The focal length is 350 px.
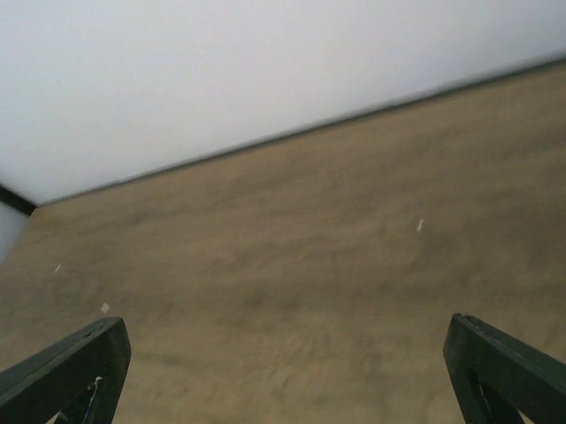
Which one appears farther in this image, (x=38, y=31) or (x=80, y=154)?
(x=80, y=154)

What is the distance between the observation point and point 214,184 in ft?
1.70

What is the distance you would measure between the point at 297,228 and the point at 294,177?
0.258 feet

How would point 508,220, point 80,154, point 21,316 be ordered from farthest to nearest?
point 80,154 → point 21,316 → point 508,220

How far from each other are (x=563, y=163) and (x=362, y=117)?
22.3cm

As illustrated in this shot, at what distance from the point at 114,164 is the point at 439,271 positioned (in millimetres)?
584

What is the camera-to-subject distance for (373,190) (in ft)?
1.24

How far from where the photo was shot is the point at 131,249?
52.4cm

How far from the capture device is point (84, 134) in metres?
0.58

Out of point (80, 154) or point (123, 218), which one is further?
point (80, 154)

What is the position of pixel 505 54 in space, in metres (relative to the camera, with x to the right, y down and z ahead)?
(0.251, -0.177, 0.383)

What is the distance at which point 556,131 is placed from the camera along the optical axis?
0.32 meters

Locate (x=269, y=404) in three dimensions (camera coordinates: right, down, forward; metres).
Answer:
(-0.011, 0.172, 0.306)

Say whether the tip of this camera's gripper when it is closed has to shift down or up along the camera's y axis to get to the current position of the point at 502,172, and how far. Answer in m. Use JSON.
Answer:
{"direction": "up", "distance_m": 0.071}

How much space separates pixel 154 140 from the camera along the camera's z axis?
57.2 cm

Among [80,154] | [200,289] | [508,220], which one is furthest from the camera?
[80,154]

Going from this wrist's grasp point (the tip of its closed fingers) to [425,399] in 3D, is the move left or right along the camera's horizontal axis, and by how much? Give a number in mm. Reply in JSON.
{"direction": "right", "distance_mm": 107}

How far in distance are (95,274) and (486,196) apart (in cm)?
53.7

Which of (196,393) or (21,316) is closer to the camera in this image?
(196,393)

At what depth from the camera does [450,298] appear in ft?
0.94

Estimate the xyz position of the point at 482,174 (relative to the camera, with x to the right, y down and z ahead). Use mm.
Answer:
(194, -36, 330)

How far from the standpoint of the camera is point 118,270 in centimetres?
51.0

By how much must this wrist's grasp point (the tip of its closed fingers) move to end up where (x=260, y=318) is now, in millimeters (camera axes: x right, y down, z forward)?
(-23, 76, 263)

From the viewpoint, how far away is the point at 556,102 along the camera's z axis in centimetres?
33.4

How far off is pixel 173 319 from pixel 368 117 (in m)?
0.35

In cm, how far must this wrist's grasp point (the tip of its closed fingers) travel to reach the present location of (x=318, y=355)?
23.7

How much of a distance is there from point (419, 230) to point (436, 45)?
0.707ft
